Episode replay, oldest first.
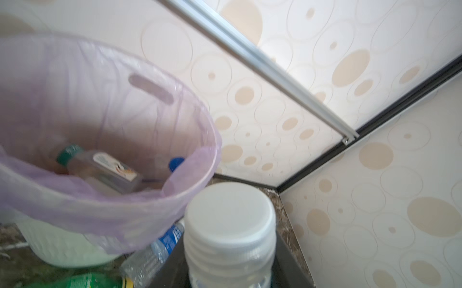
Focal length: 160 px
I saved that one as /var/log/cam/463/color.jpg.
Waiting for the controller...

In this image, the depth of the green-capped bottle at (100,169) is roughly 285 mm.
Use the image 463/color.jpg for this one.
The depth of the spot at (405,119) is 599 mm.
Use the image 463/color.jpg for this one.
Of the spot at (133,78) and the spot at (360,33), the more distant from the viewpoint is the spot at (360,33).
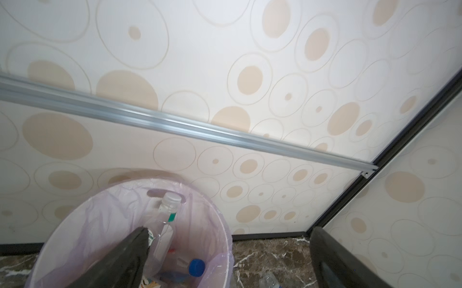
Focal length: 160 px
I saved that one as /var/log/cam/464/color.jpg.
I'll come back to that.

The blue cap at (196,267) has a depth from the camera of 353 mm.
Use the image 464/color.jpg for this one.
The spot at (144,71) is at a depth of 296 mm.
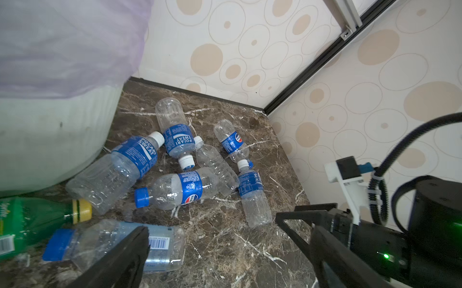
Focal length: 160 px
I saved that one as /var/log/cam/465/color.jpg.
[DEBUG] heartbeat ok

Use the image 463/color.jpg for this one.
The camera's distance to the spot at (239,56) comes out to 390 mm.
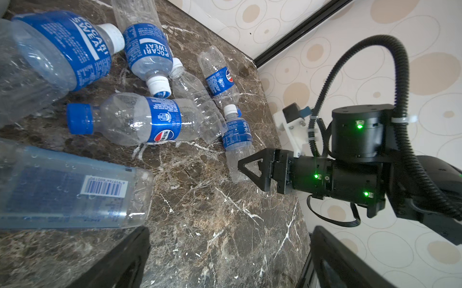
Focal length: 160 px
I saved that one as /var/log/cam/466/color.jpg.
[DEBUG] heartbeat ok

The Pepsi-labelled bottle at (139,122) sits 188 mm from the camera.
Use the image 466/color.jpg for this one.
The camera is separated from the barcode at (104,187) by 141 mm.
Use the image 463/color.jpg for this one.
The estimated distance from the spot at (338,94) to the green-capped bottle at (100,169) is 666 mm.
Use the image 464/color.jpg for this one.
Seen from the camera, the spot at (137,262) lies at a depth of 81 mm.
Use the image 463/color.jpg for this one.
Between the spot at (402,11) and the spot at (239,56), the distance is 397 mm.
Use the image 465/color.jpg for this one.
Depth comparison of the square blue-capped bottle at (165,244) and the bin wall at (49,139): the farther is the square blue-capped bottle.
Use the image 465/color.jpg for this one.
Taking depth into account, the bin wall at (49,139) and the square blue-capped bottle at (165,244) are 183 mm apart.
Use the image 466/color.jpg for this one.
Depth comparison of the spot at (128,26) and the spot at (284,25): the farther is the spot at (284,25).
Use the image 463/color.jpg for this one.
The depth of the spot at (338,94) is 535 mm.
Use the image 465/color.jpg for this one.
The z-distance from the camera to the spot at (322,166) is 669 mm.
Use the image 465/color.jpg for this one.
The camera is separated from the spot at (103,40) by 104 mm.
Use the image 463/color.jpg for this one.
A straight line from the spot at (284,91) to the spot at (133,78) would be 392 mm long.
